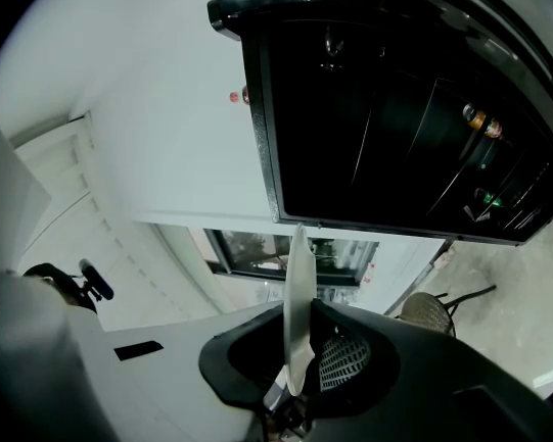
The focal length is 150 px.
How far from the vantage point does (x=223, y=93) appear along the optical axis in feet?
1.361

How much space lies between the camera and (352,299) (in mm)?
1361

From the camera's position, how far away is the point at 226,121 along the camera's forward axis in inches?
18.99

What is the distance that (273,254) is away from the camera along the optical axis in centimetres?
138.9

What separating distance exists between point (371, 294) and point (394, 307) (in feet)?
1.074

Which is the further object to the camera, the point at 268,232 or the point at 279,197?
the point at 268,232

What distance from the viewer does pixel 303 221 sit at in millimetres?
322

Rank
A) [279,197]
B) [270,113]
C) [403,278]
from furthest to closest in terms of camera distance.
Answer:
1. [403,278]
2. [279,197]
3. [270,113]

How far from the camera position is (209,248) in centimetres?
147.3

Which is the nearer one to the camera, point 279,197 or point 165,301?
point 279,197

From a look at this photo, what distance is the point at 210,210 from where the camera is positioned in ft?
2.700

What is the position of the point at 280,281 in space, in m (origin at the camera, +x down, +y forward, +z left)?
(0.576, 1.425, -0.030)

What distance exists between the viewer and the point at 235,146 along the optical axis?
21.25 inches

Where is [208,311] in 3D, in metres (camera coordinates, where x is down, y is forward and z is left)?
(1.425, 2.204, 1.127)

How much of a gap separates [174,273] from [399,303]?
2.426 m

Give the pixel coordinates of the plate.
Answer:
[298,293]

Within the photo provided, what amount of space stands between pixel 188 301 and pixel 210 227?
1702mm

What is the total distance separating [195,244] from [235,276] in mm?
510
